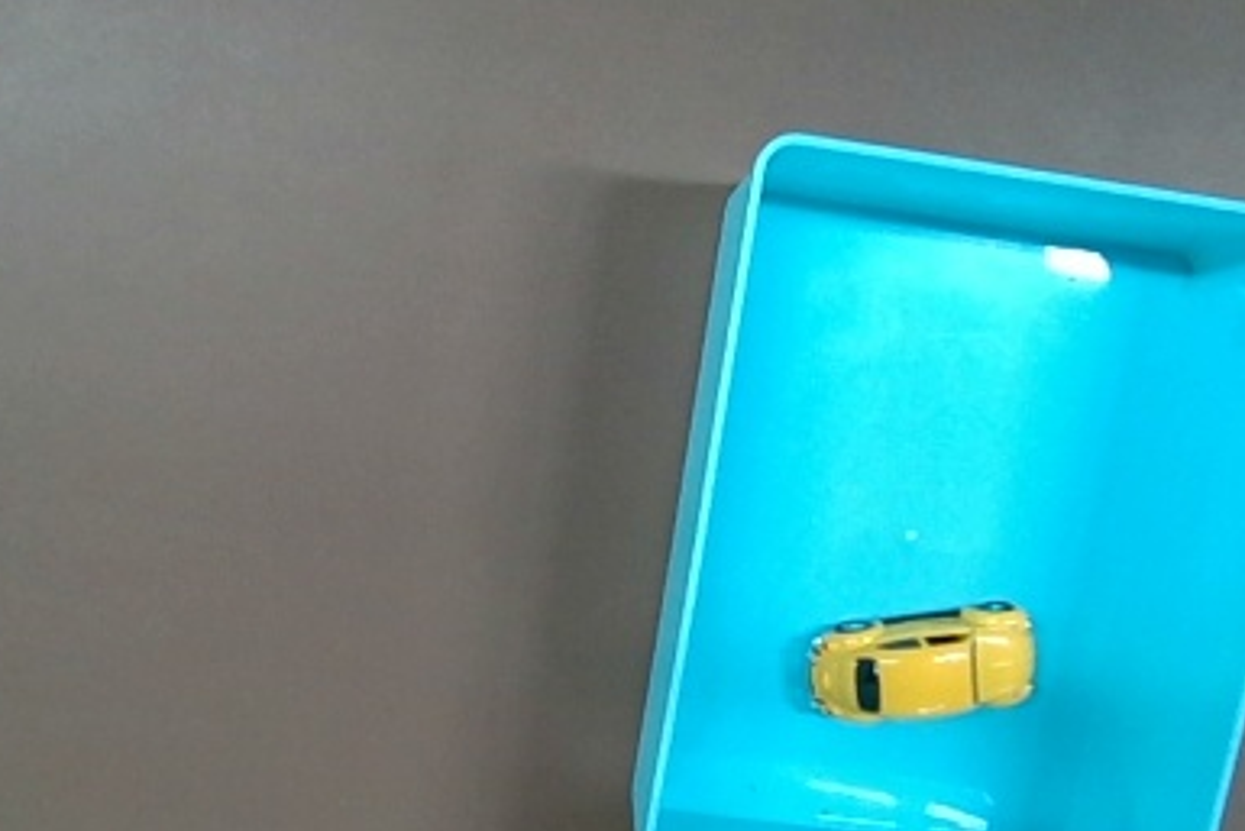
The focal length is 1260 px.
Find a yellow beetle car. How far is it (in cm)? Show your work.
Pixel: (949, 661)
Opposite edges: (809, 681), (1033, 650)
Apparent size = √((1033 - 809)² + (681 - 650)²) = 226 px
Real size ≈ 10.5 cm
Depth = focal length × real size / apparent size = 1260 × 10.5 / 226 = 58.5 cm
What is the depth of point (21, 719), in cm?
59.8
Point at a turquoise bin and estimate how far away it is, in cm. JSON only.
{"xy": [991, 379], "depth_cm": 58.3}
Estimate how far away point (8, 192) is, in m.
0.552
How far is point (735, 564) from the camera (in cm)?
59.6
